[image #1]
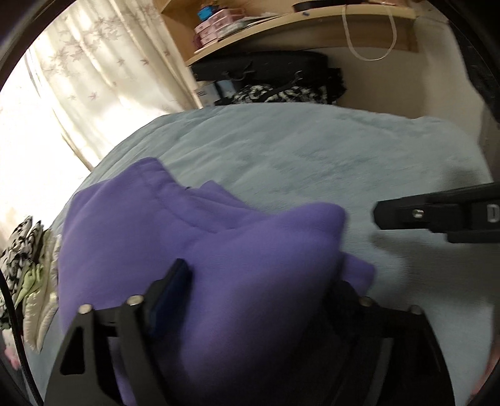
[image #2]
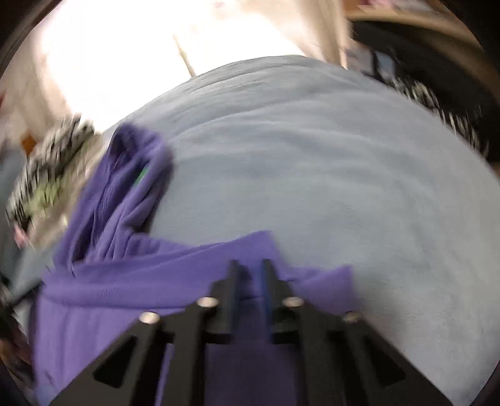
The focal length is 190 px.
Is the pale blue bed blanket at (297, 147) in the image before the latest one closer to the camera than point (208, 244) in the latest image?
No.
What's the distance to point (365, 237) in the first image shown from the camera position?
13.6 cm.
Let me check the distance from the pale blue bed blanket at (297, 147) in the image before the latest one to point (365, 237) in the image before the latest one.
17.2 cm.
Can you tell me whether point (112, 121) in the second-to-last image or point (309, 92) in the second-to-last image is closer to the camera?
Point (309, 92) in the second-to-last image.
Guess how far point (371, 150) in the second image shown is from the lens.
17.2 cm.
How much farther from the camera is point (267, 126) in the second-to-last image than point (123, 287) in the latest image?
21.1 cm.
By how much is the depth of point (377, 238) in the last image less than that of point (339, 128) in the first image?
14.1 cm.
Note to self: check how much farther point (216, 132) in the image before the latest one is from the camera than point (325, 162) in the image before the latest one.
20.1 cm.
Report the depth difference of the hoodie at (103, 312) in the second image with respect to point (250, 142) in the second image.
-11.5 cm.
